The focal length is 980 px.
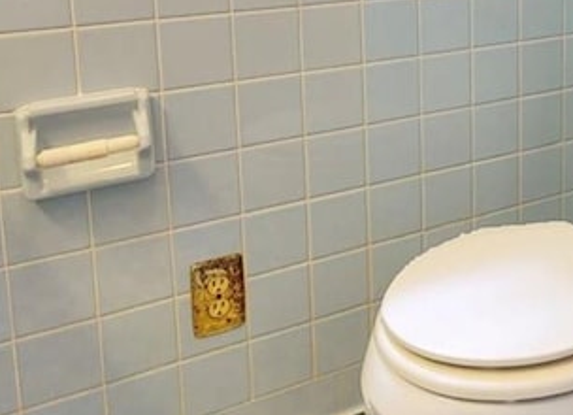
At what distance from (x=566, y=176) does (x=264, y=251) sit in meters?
0.69

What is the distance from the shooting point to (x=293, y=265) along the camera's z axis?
177cm

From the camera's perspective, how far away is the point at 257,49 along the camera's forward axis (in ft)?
5.40

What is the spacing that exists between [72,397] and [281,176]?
0.51 m

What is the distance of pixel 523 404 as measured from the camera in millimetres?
1191

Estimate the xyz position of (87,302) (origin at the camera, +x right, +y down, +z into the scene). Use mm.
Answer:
(-321, 155, 1605)

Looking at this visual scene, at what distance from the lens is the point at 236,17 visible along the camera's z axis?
1617 millimetres

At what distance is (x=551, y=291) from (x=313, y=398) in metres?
0.67

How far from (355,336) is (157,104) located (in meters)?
0.60

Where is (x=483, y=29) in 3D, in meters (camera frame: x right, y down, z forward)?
(0.37, -0.33, 1.85)

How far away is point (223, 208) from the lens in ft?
5.51

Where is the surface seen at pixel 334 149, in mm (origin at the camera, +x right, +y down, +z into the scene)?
(86, -101, 1754)

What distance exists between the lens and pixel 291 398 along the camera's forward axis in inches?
72.6

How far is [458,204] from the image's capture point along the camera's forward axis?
6.23 ft

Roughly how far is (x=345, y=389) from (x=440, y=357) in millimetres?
699

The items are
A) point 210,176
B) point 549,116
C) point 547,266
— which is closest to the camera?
point 547,266

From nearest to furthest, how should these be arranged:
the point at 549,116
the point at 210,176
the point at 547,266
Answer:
the point at 547,266 → the point at 210,176 → the point at 549,116

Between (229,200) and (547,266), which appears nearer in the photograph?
(547,266)

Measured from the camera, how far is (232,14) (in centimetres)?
161

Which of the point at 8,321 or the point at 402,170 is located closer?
the point at 8,321

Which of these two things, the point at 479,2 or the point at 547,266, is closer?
the point at 547,266

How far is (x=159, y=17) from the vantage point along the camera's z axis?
61.4 inches
